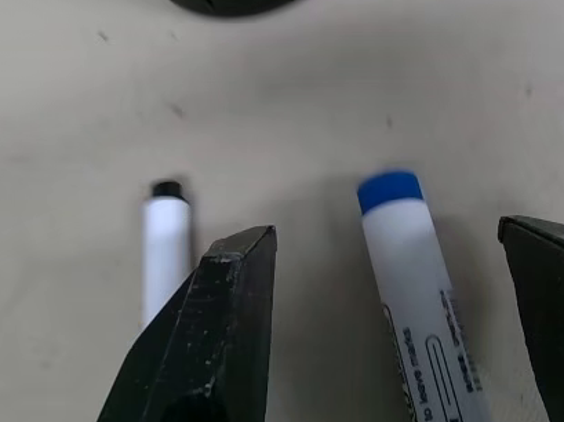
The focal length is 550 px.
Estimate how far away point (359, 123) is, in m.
0.135
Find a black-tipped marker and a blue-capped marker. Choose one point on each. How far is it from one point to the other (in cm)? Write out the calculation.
Black-tipped marker: pixel (168, 246), depth ≈ 12.1 cm
Blue-capped marker: pixel (426, 345), depth ≈ 10.2 cm
Gap in the image plane ≈ 5.7 cm
Depth gap = 12.1 - 10.2 = 1.9 cm
Total distance = sqrt(gap in the image plane^2 + depth gap^2) = sqrt(5.7^2 + 1.9^2) = 6.0 cm
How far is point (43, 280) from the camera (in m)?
0.126
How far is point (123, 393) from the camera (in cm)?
6.1
